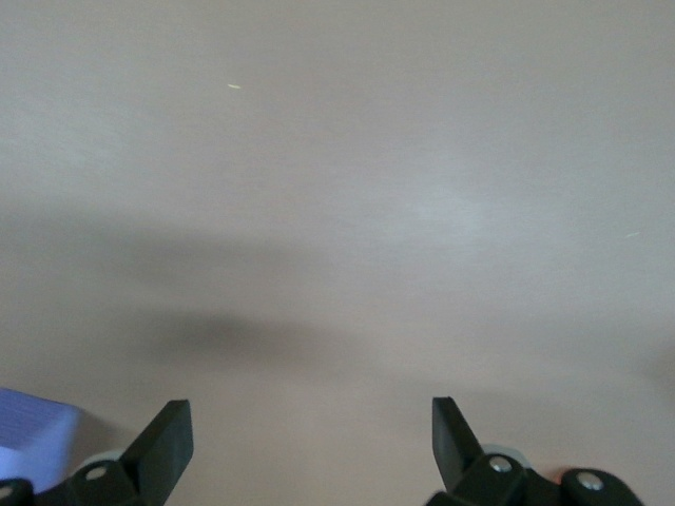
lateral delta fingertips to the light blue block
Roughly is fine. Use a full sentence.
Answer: Laterally, the light blue block lies away from the gripper tips by 19 cm left.
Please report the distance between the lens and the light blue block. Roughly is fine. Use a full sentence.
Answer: The camera is separated from the light blue block by 28 cm.
